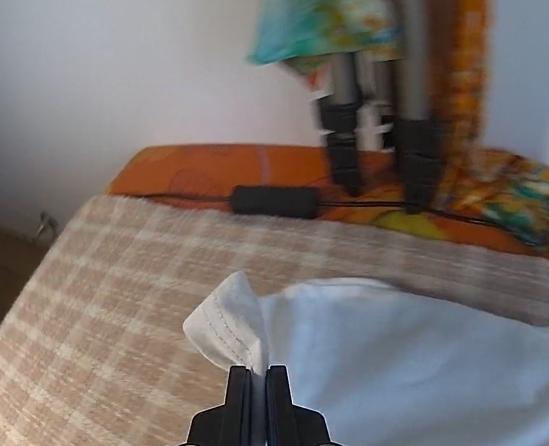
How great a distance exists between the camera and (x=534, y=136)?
229 mm

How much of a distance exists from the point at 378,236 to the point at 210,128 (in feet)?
0.673

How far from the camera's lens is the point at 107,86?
380mm

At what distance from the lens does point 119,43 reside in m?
0.326

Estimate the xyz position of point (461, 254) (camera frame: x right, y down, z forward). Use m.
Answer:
(0.114, 0.016, 0.221)

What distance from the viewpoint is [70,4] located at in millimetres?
302

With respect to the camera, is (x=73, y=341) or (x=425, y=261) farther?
(x=73, y=341)

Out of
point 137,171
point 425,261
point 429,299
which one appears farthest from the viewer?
point 137,171

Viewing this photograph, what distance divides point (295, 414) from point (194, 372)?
140 millimetres

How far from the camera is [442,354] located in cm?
17.0

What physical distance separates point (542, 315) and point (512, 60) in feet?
0.507

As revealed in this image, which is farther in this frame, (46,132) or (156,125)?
(46,132)

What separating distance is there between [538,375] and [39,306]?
369 millimetres

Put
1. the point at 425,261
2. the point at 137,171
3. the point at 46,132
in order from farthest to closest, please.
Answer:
the point at 46,132
the point at 137,171
the point at 425,261

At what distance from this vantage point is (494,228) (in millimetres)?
226

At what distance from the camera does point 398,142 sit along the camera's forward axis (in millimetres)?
228

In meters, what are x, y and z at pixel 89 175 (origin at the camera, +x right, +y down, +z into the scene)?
(-0.275, -0.079, 0.546)

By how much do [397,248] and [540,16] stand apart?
17.6cm

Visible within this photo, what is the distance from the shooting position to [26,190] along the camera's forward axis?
0.715m

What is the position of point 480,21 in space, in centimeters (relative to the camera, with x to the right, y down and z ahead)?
(10.2, -10.4, 15.9)

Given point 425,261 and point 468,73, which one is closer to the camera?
point 468,73

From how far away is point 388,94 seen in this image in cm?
20.9

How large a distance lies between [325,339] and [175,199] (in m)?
0.198
